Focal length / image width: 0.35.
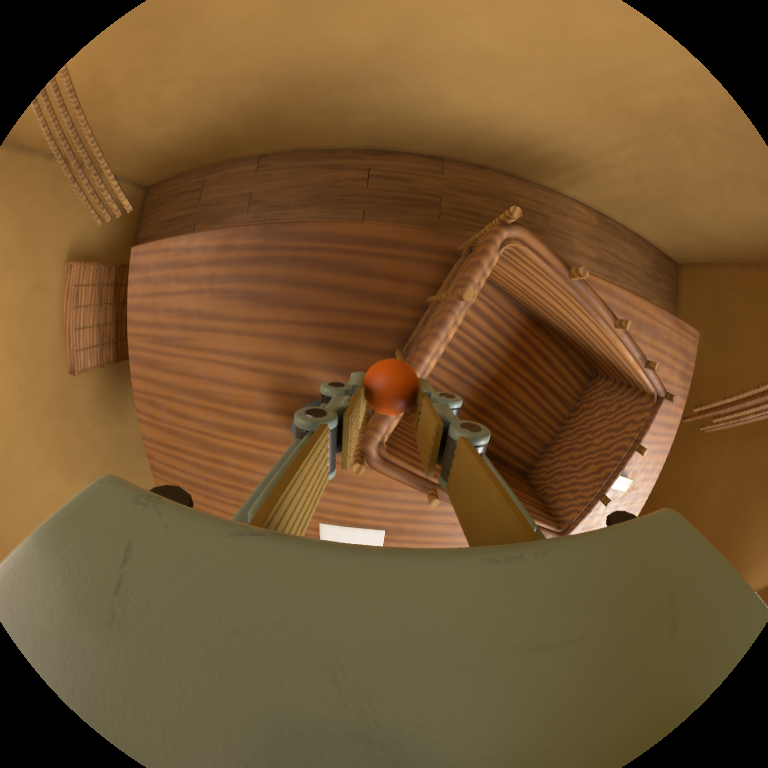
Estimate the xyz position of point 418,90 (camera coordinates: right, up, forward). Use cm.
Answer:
(12.4, 105.7, 56.1)

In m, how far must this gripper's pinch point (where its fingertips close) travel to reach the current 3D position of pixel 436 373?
0.349

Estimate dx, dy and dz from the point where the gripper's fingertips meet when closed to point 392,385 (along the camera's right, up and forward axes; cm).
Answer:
(0.2, 1.4, -2.0)

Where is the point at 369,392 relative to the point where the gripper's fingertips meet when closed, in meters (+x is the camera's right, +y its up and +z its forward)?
(-0.014, 0.009, -0.013)

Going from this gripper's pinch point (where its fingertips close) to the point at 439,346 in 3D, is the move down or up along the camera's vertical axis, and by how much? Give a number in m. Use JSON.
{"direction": "up", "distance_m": 0.059}

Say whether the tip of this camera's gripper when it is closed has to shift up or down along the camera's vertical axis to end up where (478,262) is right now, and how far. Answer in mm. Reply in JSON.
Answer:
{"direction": "up", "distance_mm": 154}

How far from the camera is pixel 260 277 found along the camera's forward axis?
0.496m

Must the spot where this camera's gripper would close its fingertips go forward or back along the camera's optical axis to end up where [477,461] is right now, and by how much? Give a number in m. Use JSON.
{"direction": "back", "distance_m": 0.102}

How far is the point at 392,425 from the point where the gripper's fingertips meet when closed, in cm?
14.7

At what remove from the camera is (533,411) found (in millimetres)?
554

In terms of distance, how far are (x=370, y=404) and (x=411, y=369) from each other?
0.038 metres

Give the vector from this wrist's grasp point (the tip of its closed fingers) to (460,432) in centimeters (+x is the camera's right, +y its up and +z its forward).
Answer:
(3.1, -0.8, -7.9)

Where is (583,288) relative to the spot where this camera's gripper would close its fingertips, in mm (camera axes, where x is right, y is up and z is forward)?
(263, 143, 81)

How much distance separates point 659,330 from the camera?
0.507 m

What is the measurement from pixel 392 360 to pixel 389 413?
1.48 inches

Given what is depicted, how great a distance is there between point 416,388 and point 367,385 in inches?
1.35

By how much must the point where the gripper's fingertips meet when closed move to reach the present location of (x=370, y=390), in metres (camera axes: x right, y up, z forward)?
(-0.013, 0.010, -0.014)

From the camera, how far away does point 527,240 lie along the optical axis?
27.0 centimetres

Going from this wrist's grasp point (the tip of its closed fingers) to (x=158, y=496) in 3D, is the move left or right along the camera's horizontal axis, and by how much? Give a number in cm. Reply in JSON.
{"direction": "left", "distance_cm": 3.8}

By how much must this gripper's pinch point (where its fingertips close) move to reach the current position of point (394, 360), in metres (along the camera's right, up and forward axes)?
(0.004, 0.032, -0.007)
